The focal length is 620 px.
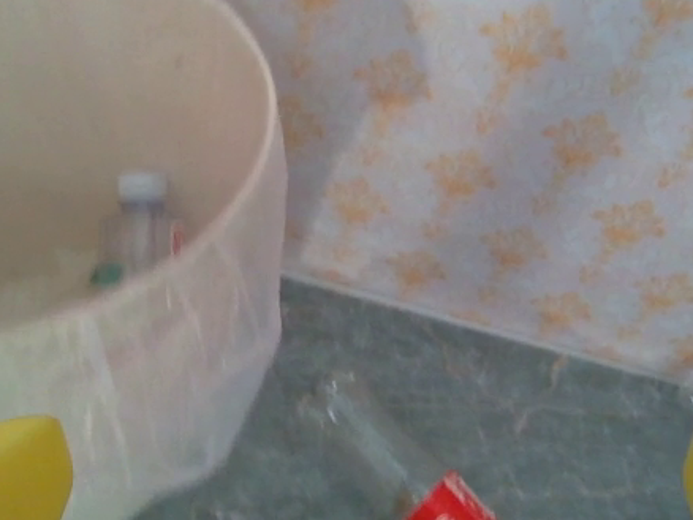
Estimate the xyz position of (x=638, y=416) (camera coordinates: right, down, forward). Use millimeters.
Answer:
(270, 145, 574)

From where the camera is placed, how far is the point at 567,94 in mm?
412

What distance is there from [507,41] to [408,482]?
305 millimetres

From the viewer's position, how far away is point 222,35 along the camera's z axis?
0.317m

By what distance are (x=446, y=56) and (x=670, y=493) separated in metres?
0.416

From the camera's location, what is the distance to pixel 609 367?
0.600 m

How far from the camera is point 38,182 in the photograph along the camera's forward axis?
43.7cm

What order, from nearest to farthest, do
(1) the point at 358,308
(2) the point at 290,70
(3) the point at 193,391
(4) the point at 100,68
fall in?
(3) the point at 193,391
(4) the point at 100,68
(2) the point at 290,70
(1) the point at 358,308

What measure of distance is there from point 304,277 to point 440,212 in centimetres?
15.0

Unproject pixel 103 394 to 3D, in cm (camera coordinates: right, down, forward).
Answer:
(-7.9, 4.4, 20.9)

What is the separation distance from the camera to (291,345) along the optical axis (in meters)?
0.549

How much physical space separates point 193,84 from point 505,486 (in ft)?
1.277

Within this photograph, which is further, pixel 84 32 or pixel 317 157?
pixel 317 157

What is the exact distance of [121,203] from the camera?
1.450 feet

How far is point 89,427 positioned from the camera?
0.214 m

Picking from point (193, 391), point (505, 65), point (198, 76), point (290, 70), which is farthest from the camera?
point (290, 70)

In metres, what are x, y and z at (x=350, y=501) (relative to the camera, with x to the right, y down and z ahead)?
(0.003, 0.181, 0.479)

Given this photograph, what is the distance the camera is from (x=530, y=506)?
504mm

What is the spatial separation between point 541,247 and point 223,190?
0.286 metres

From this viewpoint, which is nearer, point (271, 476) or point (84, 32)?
point (84, 32)

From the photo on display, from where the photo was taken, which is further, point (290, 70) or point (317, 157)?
point (317, 157)

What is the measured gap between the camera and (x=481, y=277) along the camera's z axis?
0.571m

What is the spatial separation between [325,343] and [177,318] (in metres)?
0.342
